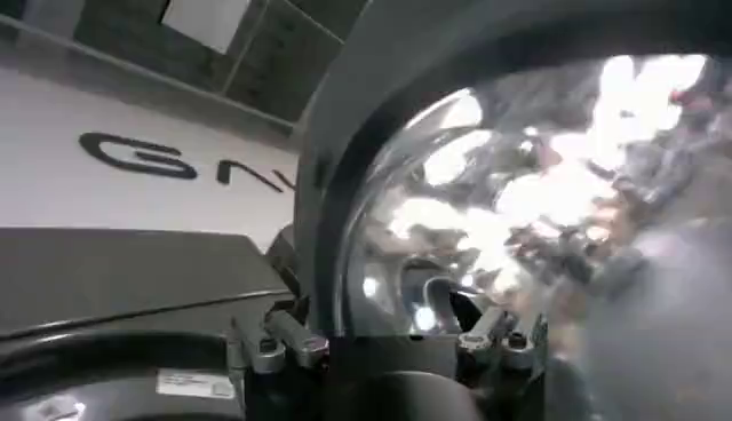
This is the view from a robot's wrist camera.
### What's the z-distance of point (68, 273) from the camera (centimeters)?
Point (68, 273) sits about 37.6 cm away.

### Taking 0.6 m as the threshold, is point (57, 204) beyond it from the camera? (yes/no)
yes

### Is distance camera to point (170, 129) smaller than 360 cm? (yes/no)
yes

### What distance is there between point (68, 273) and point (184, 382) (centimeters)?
That's roughly 16.0 cm.

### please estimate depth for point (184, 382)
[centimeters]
37.5 cm.

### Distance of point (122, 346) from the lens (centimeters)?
Roughly 35.6 cm from the viewpoint.

